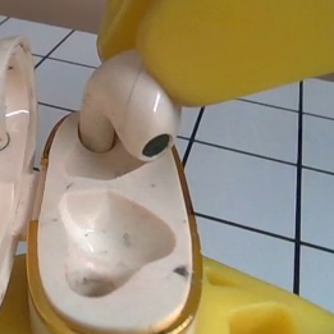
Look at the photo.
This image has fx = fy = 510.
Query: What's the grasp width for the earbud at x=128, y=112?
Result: 16mm
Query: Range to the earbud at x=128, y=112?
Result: 77mm
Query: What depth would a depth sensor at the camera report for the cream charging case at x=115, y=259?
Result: 68mm
